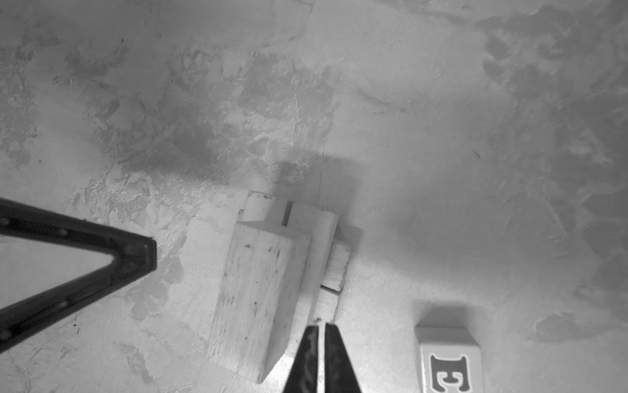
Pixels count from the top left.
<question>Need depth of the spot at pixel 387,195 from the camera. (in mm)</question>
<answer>About 158mm.</answer>
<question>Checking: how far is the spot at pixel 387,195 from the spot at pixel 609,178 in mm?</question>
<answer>About 112mm.</answer>
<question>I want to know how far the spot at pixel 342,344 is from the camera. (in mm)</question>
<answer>About 82mm.</answer>
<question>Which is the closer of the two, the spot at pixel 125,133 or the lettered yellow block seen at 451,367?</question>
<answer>The lettered yellow block seen at 451,367.</answer>
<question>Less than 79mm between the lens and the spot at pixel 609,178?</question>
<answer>No.</answer>
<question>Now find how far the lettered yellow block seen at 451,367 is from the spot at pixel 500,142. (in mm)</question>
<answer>About 115mm.</answer>
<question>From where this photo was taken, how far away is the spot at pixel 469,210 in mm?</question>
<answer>About 145mm.</answer>
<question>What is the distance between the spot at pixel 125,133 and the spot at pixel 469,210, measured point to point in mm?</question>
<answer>About 258mm.</answer>
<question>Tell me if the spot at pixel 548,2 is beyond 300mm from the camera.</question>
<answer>No.</answer>
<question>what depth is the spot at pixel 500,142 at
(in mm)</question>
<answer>About 143mm.</answer>
